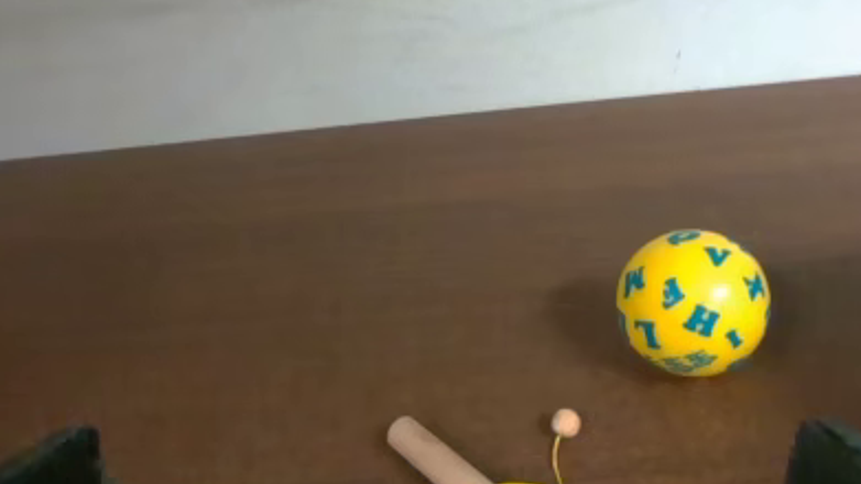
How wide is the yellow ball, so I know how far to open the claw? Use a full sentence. The yellow ball measures 6.7 cm across.
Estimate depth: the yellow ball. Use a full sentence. The camera sees the yellow ball at a depth of 31.4 cm.
